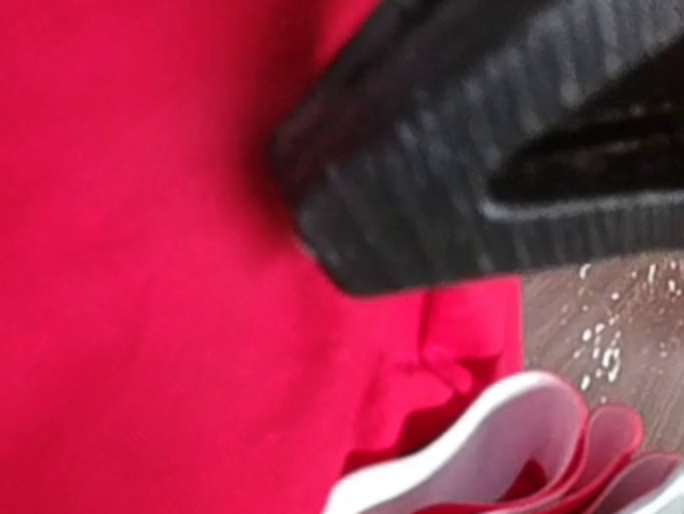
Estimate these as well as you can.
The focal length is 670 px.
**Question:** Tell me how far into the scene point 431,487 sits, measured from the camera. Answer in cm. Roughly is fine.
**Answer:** Roughly 10 cm.

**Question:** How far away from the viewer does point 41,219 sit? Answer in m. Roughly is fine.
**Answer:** Roughly 0.05 m.

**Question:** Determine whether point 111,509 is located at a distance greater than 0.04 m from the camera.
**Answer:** Yes.

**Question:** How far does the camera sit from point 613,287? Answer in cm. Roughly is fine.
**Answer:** Roughly 19 cm.

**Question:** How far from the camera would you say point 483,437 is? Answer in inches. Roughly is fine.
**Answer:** Roughly 4 in.

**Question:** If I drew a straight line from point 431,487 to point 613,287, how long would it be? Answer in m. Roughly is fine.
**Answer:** Roughly 0.12 m.

